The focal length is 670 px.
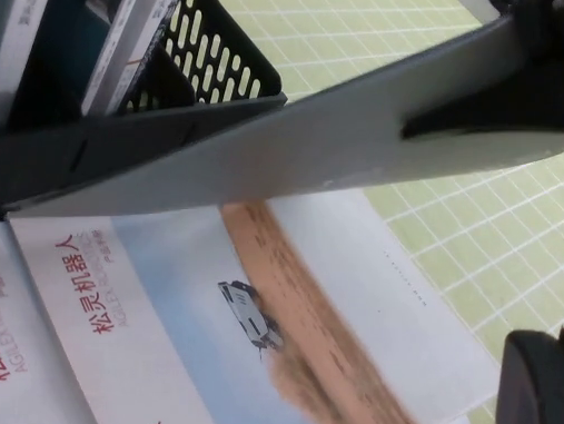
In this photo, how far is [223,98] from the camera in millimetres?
507

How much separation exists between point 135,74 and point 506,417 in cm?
33.9

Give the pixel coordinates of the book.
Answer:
(306, 138)

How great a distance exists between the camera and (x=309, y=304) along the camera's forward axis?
1.530 ft

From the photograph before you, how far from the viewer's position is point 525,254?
700 millimetres

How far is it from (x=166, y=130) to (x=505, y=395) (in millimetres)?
328

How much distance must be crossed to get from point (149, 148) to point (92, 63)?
6.6 cm

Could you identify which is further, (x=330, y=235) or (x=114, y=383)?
(x=330, y=235)

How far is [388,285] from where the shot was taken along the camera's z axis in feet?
1.70

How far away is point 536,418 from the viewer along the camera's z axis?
9.0cm

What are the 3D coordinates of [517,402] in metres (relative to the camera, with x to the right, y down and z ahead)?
(0.036, 0.029, 0.105)

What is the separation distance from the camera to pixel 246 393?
0.40 m

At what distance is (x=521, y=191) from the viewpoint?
777 millimetres

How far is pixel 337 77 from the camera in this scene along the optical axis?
731mm

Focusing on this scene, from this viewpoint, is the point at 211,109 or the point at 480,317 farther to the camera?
the point at 480,317

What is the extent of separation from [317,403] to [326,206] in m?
0.18

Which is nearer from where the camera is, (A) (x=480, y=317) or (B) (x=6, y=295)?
(B) (x=6, y=295)

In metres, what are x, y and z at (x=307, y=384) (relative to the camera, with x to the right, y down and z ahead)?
(0.016, 0.107, 0.422)
